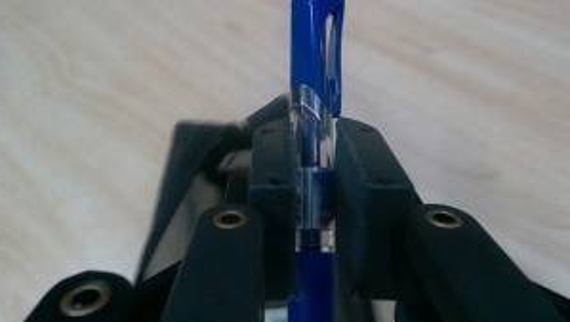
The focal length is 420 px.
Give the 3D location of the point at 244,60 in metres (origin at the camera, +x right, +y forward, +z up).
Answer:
(-0.029, 0.296, 0.073)

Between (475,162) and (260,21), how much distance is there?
7.21 inches

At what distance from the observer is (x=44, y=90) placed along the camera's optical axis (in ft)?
1.018

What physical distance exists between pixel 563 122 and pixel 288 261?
23.1 centimetres

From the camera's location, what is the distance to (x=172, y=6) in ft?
1.101

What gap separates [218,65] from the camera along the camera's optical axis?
0.973 ft

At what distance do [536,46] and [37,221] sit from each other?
13.26 inches

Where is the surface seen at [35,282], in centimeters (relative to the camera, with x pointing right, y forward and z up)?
(-14.4, 23.7, -7.0)

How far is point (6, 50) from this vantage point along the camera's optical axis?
1.114ft

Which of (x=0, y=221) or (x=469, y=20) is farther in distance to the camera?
(x=469, y=20)

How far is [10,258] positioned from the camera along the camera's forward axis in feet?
0.810

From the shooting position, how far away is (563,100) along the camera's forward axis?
0.809 feet

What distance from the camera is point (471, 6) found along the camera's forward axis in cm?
29.1

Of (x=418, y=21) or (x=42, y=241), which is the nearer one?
(x=42, y=241)

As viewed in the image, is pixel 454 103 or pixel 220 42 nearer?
pixel 454 103

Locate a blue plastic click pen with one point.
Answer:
[317,80]

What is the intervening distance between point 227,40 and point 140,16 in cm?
8.9

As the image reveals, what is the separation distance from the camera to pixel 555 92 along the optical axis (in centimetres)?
24.9
